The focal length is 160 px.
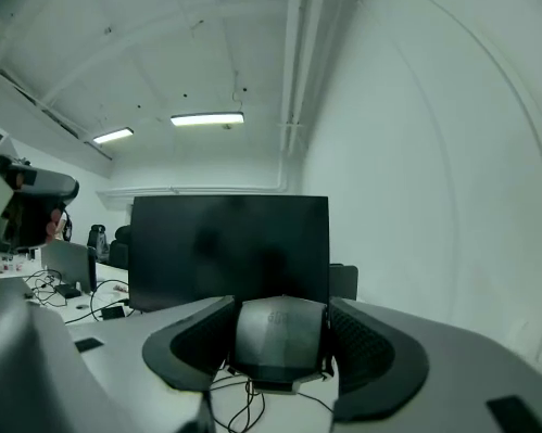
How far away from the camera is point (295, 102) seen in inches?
73.46

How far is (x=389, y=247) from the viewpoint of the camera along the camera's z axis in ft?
2.099

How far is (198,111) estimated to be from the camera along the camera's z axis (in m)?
2.643

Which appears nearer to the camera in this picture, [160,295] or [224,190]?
[160,295]

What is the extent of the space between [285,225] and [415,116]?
26.02 inches

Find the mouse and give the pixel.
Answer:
(278, 341)

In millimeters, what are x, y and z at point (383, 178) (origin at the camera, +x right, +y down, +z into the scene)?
(557, -194, 699)

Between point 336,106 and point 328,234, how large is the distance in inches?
59.01

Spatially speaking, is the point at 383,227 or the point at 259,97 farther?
the point at 259,97

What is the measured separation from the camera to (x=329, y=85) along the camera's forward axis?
1.455 m

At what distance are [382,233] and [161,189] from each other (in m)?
4.060

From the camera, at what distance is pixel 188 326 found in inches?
2.50

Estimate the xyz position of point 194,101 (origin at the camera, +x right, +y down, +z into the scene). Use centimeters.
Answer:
(-134.9, -200.4, 242.9)

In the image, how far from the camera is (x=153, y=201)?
45.0cm

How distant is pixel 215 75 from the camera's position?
1.969 m

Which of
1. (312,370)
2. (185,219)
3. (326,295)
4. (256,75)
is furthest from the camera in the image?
(256,75)

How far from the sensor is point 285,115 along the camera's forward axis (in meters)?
2.110

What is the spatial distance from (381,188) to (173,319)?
2.988 ft
